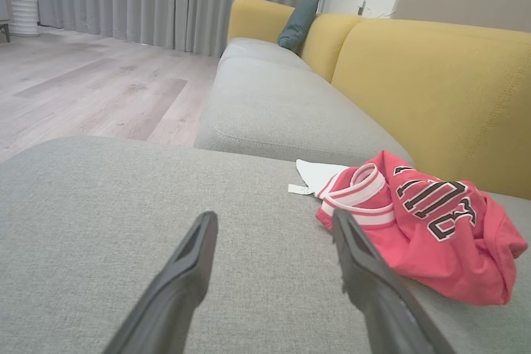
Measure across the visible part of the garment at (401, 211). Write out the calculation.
Actual span: about 20.1 cm
Edges: (331, 178), (514, 266)
Span in the image = sqrt((514 - 331)^2 + (266 - 178)^2) = 203 px
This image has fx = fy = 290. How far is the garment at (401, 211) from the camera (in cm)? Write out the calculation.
Depth = focal length * actual span / span in the image = 290 * 20.1 / 203 = 28.7 cm
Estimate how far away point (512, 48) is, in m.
0.60
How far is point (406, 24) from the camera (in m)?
1.05
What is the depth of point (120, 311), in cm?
20.8
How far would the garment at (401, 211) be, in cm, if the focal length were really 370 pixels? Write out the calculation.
Depth = focal length * actual span / span in the image = 370 * 20.1 / 203 = 36.6 cm
